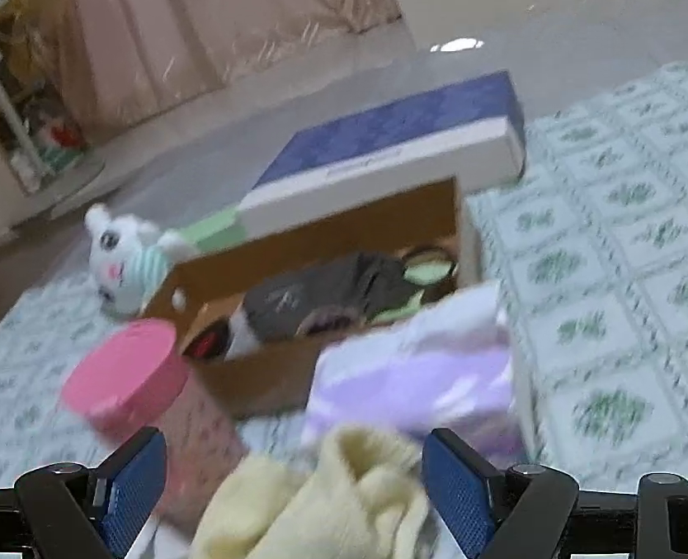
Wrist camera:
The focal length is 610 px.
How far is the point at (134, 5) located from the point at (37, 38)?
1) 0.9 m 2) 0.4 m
2)
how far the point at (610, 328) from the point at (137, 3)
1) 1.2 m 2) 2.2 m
2)
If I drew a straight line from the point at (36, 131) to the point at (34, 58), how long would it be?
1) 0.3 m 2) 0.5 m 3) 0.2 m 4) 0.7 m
1)
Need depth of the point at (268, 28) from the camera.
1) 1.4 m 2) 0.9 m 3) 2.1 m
3)
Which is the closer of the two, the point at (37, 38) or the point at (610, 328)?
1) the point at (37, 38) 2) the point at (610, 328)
2)
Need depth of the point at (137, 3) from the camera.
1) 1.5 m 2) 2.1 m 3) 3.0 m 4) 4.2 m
2)
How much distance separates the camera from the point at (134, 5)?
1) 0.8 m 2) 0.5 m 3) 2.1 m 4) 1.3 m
3)
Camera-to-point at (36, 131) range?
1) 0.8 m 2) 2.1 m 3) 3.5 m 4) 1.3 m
2)
